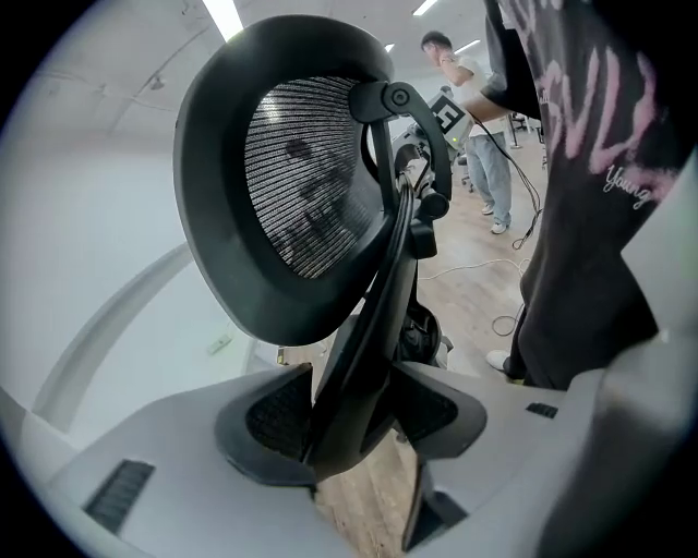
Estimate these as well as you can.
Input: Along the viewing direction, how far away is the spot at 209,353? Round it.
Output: 34 in.
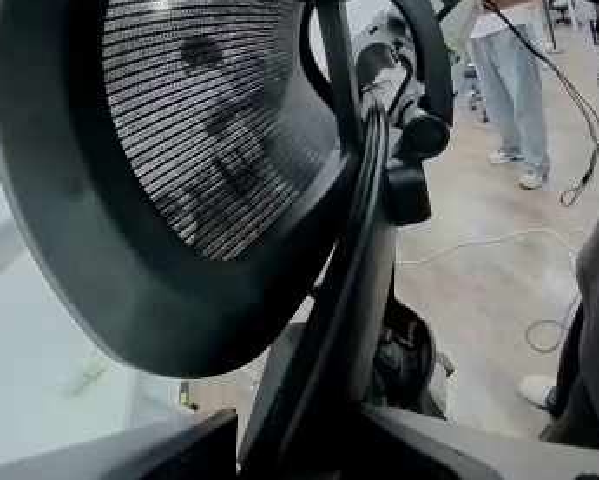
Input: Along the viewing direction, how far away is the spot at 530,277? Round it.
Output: 37 in.
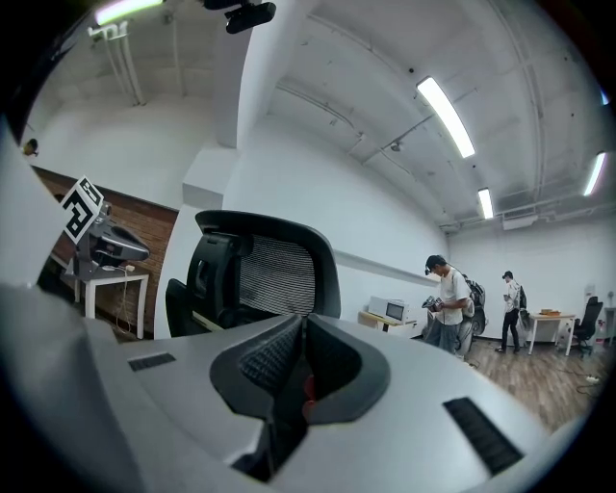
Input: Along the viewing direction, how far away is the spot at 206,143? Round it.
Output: 44 in.
